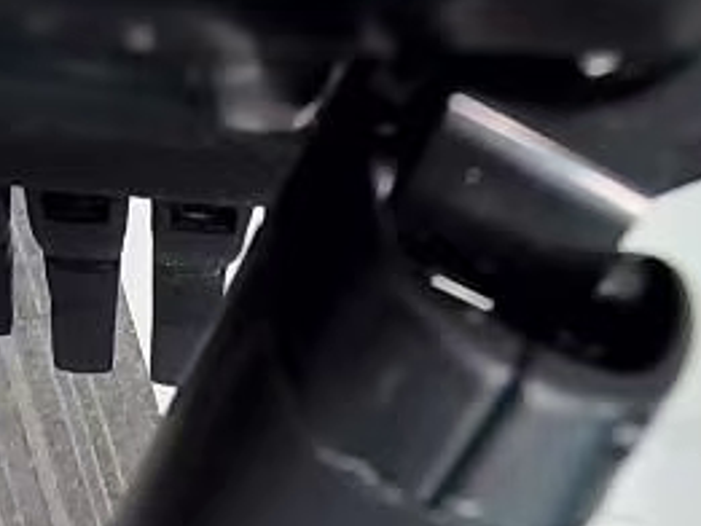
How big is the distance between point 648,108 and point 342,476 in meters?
0.03

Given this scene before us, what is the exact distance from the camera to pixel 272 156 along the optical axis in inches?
3.08

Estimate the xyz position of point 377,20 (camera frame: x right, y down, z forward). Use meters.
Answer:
(0.001, -0.015, 0.055)

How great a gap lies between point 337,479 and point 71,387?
23.98 inches

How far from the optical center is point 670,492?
0.25m

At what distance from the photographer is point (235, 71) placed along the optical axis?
0.06m

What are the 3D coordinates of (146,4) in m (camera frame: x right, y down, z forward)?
(-0.013, -0.016, 0.052)

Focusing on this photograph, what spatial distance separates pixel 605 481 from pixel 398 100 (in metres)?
0.03

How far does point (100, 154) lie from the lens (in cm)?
8.0

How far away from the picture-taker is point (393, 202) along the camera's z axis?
56 millimetres

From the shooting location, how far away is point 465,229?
0.06 meters

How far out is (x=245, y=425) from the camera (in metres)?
0.06

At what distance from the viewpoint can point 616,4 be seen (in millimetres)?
55

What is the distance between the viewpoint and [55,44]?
0.05 meters

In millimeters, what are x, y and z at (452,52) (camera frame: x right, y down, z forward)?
(6, -13, 57)
